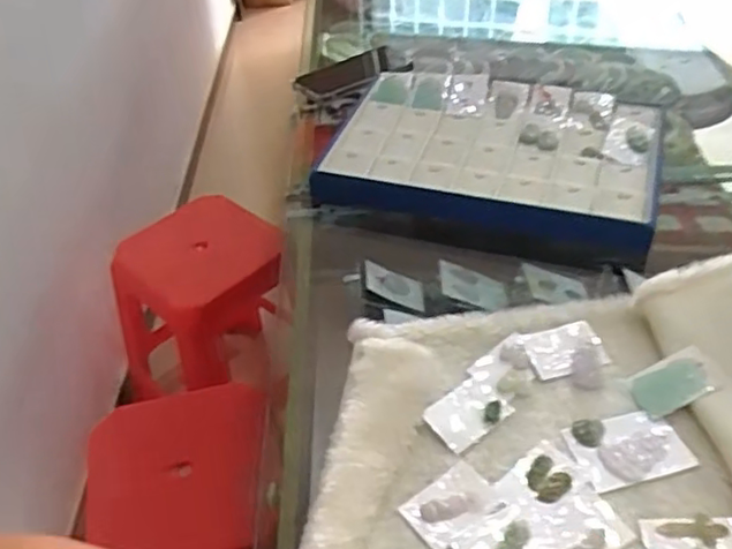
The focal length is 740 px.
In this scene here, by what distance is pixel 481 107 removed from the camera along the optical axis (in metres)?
0.915

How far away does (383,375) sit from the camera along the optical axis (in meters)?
0.595

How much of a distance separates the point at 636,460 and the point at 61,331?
116.1 centimetres

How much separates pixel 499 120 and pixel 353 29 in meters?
0.561

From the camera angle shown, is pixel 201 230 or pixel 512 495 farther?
pixel 201 230

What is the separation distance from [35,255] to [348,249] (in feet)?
2.651

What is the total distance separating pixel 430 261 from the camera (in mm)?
849

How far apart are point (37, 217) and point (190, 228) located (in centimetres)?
29.2

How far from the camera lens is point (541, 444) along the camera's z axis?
58.0 cm

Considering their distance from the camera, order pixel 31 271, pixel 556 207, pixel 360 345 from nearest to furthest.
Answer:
1. pixel 360 345
2. pixel 556 207
3. pixel 31 271

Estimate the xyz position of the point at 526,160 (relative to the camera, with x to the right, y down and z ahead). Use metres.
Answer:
(0.175, -0.126, 0.836)

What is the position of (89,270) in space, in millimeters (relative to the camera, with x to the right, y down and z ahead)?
(-553, -8, 1448)

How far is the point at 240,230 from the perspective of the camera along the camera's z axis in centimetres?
146.3

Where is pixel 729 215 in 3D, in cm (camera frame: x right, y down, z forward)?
(44.2, -7.4, 95.2)

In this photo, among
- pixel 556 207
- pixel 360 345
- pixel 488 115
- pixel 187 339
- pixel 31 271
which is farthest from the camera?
pixel 187 339

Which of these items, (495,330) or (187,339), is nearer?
(495,330)

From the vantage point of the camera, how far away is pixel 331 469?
1.752ft

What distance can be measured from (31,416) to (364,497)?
104.8 centimetres

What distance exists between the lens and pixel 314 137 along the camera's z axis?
1.060 m

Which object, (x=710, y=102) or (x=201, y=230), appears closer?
(x=201, y=230)

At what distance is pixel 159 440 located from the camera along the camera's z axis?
1.100m

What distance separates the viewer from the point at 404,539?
52.8 cm

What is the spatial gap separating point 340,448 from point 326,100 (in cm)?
58.1
